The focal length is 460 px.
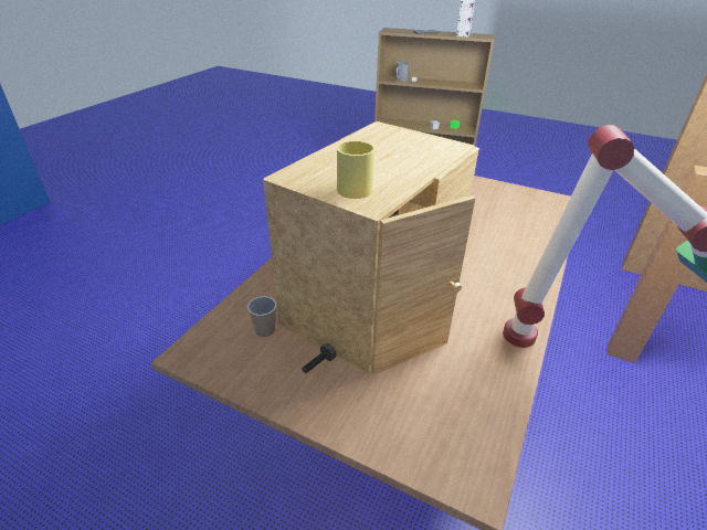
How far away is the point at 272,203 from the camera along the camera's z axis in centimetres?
111.4

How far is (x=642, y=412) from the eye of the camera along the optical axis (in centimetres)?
202.5

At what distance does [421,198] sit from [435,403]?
632 mm

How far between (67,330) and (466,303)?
6.714ft

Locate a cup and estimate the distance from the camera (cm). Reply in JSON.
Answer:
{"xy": [266, 320], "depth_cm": 127.9}

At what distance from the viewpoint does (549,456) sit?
1.849 meters

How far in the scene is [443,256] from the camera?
1.093 m

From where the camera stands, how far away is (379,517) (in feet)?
5.409

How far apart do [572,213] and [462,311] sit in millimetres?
473

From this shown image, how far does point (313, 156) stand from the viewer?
3.955ft

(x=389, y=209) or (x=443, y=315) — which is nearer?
(x=389, y=209)

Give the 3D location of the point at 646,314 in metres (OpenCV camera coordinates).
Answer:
(1.322, 0.222, 2.087)

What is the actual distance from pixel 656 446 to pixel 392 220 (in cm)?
171.0

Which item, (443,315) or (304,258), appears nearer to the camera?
(304,258)

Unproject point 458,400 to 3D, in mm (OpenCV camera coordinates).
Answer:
(264, 339, 1158)

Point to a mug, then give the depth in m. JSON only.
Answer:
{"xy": [355, 169], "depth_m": 0.980}

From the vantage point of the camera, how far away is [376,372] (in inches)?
47.81

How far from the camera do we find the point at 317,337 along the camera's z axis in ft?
4.206

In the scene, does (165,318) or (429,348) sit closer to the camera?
(429,348)

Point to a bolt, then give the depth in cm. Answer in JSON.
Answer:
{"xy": [325, 353], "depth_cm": 123.5}
